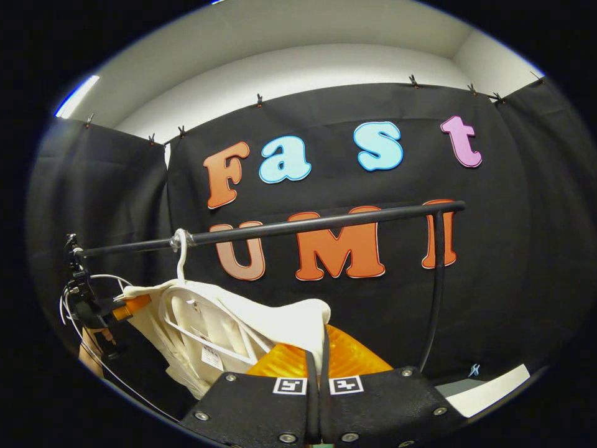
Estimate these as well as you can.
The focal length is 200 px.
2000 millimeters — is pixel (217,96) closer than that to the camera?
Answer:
yep
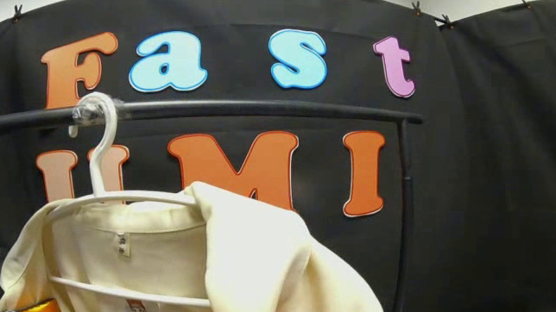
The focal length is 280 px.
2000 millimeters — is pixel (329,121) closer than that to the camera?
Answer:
yep
